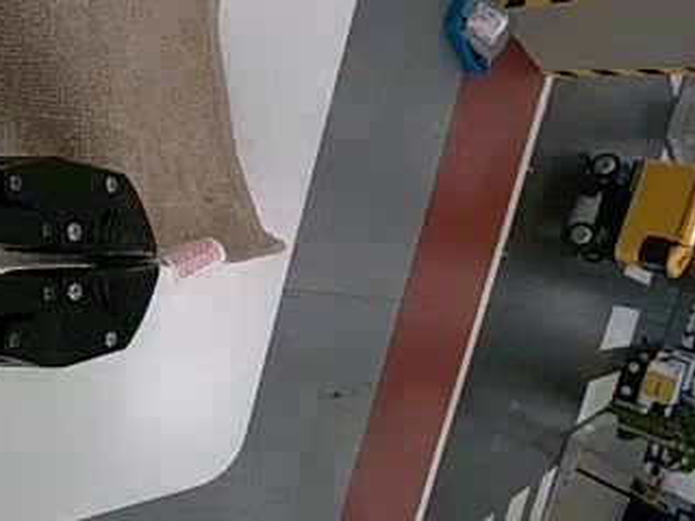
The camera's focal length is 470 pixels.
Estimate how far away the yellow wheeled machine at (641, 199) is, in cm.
329.4
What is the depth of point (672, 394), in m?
6.655
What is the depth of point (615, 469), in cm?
726.1
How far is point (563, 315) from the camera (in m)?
3.998
